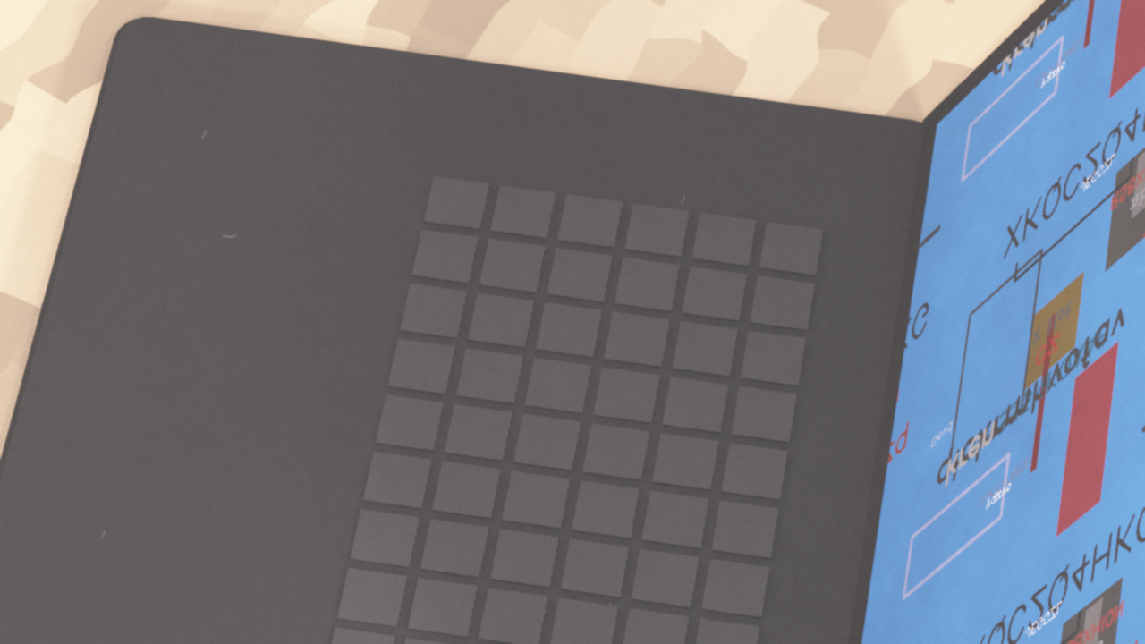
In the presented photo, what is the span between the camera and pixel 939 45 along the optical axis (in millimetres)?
1463

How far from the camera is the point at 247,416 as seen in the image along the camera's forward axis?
4.487 feet

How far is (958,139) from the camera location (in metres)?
1.40

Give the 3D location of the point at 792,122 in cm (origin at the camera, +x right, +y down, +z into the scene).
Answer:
(6.3, -5.7, 143.0)

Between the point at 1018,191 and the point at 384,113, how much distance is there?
19.5 centimetres

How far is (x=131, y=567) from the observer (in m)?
1.34

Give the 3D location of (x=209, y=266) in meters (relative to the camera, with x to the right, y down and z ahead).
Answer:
(-0.101, -0.016, 1.397)

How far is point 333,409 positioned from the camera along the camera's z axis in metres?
1.37

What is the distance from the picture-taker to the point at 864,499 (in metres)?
1.36

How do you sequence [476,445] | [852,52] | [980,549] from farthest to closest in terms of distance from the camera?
[852,52] > [476,445] > [980,549]

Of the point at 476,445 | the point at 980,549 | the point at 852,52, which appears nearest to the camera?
the point at 980,549

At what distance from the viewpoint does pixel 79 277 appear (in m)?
1.39

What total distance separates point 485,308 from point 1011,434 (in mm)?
176

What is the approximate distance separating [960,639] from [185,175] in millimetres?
285

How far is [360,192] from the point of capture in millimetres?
1413

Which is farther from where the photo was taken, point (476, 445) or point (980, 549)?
point (476, 445)

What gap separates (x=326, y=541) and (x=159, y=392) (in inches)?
2.65

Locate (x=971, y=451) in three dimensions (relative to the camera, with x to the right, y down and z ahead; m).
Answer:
(0.104, 0.034, 1.302)

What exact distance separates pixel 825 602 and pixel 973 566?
75 millimetres

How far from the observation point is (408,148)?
1.42 metres

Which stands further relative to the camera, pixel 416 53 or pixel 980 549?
pixel 416 53

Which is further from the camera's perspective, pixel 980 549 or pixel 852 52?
pixel 852 52

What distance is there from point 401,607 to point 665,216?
0.487 feet
